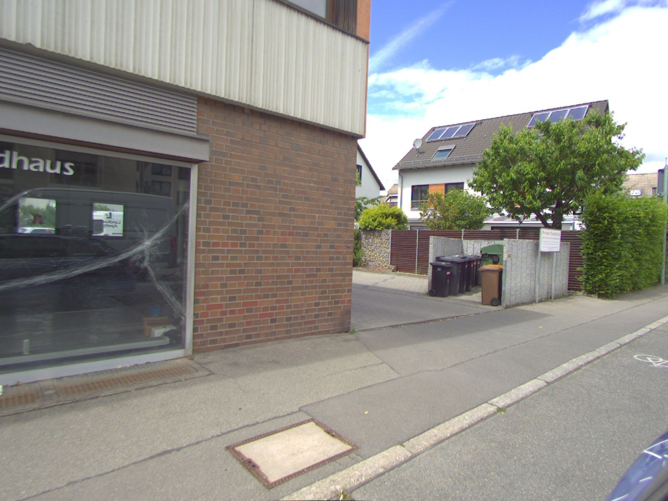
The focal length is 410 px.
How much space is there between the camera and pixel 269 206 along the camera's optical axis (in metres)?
5.56

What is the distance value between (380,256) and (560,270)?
27.6 feet

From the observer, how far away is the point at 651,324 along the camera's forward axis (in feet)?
27.5

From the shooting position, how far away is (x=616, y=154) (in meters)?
14.6

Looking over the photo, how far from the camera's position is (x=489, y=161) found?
16.0 meters

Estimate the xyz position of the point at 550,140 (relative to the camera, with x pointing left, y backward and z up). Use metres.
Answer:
(-6.92, -13.41, 3.39)

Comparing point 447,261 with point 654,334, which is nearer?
point 654,334

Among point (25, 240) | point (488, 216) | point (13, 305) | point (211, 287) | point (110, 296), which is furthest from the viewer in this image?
point (488, 216)

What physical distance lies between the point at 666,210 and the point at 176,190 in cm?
1564

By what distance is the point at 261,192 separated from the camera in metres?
5.45

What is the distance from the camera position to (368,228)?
1998 cm

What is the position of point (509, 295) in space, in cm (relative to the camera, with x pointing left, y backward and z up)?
(-425, -1019, -106)

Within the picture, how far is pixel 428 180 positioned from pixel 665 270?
15446 mm

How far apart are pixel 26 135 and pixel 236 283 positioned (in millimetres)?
2622

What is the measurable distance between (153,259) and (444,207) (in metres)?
15.5

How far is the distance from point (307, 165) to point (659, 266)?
16.0 metres

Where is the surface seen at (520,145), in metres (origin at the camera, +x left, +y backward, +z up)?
(-6.35, -14.24, 3.46)

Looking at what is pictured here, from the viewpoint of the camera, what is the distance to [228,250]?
205 inches

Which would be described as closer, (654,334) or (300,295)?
(300,295)

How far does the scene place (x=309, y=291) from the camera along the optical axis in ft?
19.8

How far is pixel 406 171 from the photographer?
30.6 m

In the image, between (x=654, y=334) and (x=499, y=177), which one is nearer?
(x=654, y=334)

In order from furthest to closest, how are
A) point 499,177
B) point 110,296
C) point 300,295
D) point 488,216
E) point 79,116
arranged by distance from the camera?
point 488,216, point 499,177, point 110,296, point 300,295, point 79,116
